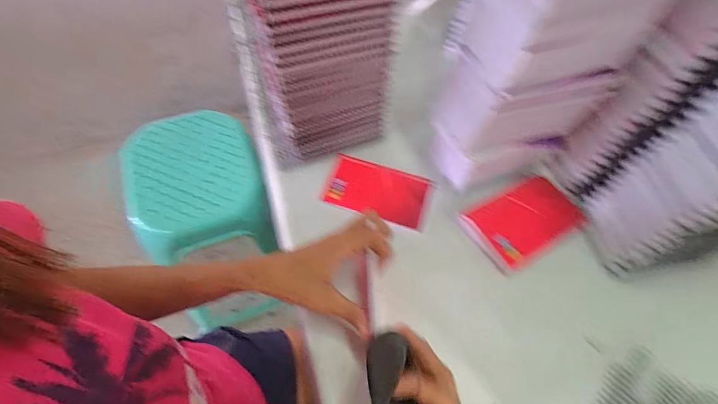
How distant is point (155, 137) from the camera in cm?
78.5

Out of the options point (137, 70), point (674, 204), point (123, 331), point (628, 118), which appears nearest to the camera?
point (123, 331)

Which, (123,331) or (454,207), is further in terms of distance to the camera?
(454,207)

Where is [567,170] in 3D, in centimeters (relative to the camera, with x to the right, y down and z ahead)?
(26.4, -4.0, 46.3)

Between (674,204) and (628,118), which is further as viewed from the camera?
(628,118)

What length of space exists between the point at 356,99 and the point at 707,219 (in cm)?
35.4

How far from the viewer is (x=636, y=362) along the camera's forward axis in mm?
371

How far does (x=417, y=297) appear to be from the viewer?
1.325 ft

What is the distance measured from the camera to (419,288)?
1.341 feet

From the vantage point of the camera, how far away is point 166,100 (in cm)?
182.5

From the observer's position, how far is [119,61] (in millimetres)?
1826

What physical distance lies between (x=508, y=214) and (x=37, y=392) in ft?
1.433

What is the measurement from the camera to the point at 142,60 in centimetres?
181.0

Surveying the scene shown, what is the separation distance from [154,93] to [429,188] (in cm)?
184.2

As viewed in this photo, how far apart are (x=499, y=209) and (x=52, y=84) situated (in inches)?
92.76

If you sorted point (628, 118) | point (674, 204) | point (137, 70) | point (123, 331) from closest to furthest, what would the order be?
point (123, 331) → point (674, 204) → point (628, 118) → point (137, 70)

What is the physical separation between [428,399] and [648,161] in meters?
0.329

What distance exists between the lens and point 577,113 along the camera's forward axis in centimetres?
38.0

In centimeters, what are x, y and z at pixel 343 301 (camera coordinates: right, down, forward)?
(-1.4, 9.2, 33.9)

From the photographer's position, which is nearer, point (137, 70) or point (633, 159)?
point (633, 159)

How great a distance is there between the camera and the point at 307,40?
34.4cm

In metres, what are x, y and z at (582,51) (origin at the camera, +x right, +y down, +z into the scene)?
(0.189, -0.127, 0.309)

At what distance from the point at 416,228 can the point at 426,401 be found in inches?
8.80
